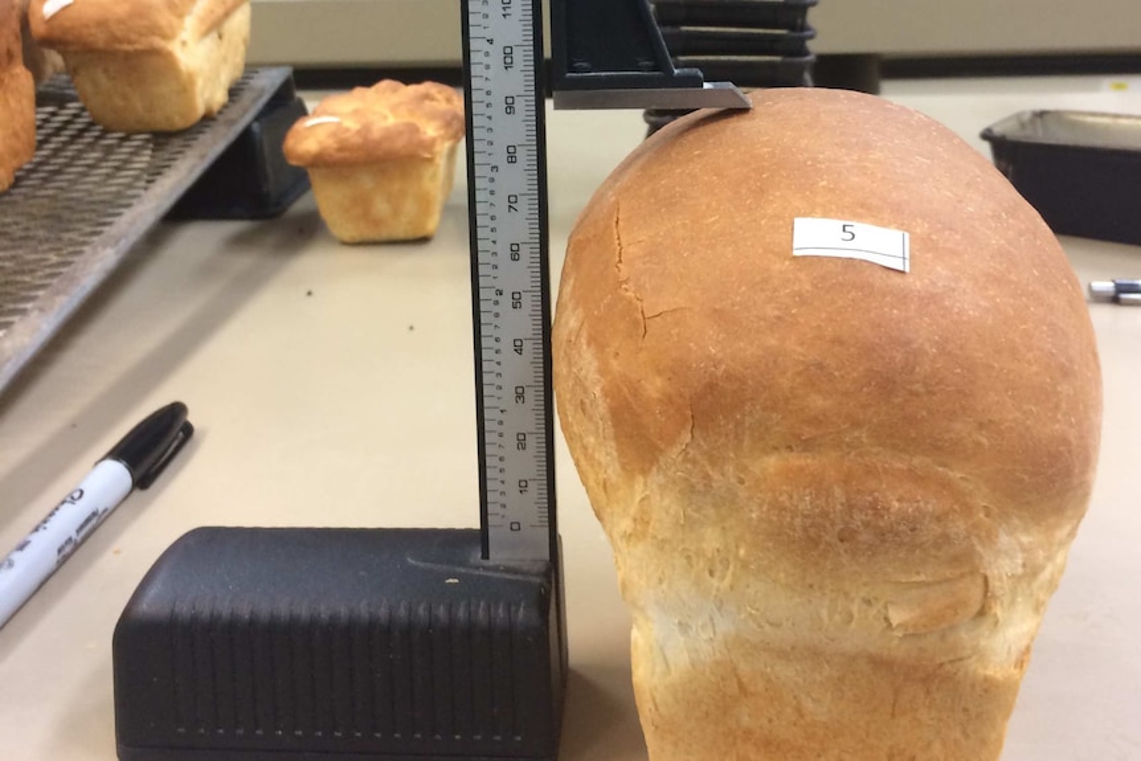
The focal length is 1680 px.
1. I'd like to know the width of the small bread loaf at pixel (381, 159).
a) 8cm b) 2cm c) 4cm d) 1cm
a
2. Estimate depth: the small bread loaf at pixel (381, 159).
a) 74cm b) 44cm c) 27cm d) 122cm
a
